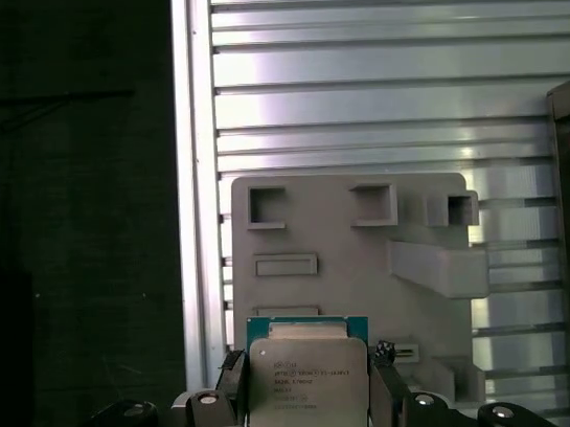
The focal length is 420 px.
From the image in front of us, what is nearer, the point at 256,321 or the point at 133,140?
the point at 256,321

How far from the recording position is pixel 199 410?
0.10 metres

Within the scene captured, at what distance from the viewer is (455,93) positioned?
393mm

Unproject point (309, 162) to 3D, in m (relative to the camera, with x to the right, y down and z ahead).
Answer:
(0.023, -0.048, 0.389)

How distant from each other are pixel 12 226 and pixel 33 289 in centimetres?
19.6

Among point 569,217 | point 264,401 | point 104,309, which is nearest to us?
point 264,401

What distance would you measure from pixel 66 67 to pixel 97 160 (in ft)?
0.97

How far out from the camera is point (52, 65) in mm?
1213

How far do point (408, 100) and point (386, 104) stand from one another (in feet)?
0.07

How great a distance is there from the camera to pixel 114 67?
1.21 metres

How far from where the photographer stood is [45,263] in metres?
1.20

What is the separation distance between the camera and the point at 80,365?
47.04 inches

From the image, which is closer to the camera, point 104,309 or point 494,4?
point 494,4

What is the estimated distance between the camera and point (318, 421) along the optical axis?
0.489ft

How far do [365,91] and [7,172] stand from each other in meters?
1.21

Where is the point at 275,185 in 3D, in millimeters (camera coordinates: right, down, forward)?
(-8, -23, 346)

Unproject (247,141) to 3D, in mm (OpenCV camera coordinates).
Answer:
(-35, -67, 388)

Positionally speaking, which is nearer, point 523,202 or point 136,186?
point 523,202

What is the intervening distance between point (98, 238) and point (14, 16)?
0.72 metres

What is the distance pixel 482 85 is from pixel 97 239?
1.11 meters

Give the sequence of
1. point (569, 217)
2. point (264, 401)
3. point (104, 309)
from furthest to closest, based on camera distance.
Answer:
point (104, 309) → point (569, 217) → point (264, 401)

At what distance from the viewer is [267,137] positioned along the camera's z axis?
38.8 cm

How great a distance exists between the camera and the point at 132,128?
121.1 cm
